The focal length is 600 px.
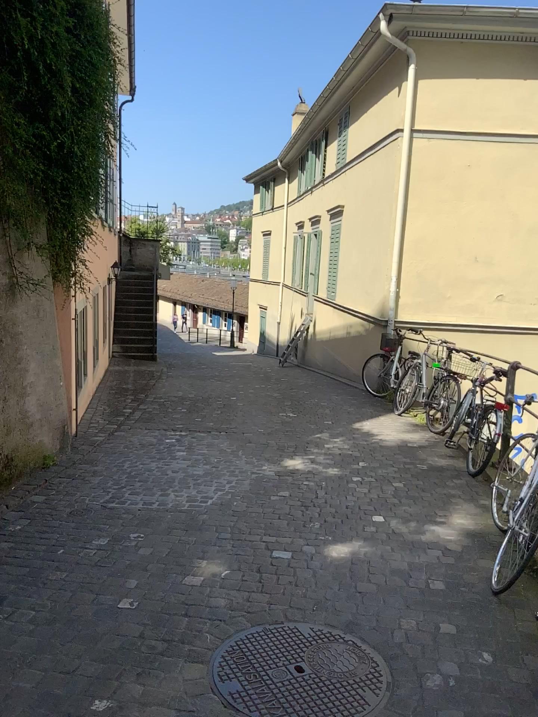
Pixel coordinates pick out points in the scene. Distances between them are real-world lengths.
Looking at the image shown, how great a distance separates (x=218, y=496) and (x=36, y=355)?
6.29 ft

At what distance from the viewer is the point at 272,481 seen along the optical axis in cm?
483

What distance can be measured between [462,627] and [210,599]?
1173mm

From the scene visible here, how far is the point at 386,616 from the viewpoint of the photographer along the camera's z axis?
2783 mm

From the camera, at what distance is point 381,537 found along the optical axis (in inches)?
146

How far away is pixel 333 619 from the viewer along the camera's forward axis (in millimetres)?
2748

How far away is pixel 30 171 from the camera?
4543 millimetres

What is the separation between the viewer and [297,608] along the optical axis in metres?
2.83

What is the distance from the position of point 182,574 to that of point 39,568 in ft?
2.50

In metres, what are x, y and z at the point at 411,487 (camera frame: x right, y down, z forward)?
(1.13, 1.04, 4.75)

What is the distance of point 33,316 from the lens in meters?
4.86

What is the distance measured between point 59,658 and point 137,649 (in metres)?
0.30

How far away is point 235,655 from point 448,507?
2334 mm

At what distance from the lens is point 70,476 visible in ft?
15.6

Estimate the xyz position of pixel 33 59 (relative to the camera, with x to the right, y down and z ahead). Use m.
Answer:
(-1.72, -2.17, 4.34)

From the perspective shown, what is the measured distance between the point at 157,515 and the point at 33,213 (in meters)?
2.44

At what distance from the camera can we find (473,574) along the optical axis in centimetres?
323

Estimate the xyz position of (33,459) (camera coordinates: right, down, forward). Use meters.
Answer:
(-1.89, 0.82, 4.76)
